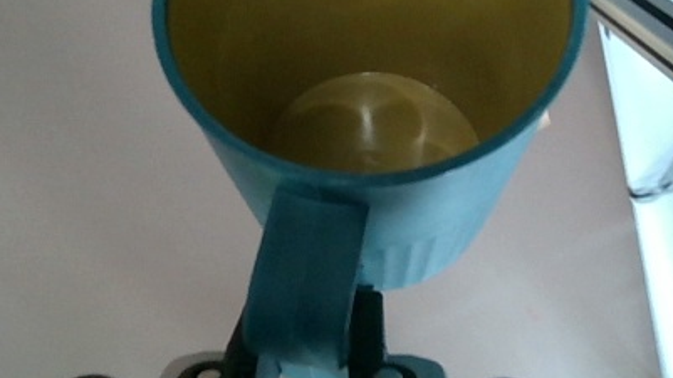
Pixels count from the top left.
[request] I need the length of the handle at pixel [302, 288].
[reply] 2.9 cm.
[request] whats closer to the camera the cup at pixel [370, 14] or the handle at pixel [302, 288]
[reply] The handle.
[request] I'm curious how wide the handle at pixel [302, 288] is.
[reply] 1.8 cm.
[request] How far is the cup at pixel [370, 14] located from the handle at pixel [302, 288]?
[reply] 9.9 cm.
